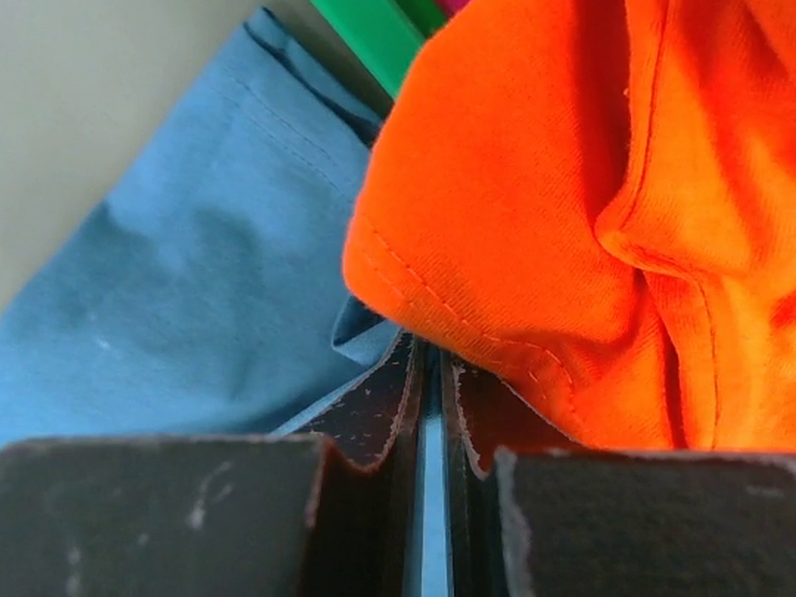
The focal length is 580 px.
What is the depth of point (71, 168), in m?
0.181
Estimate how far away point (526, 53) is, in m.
0.079
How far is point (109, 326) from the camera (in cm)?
18.2
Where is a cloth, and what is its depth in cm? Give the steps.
Pixel: (193, 310)
Edges: (93, 211), (319, 397)
Size in the image = sqrt((319 - 93)**2 + (397 - 211)**2) = 293 px
True size ~ 9.3 cm
Depth = focal length * true size / size in the image = 580 * 9.3 / 293 = 18.4 cm
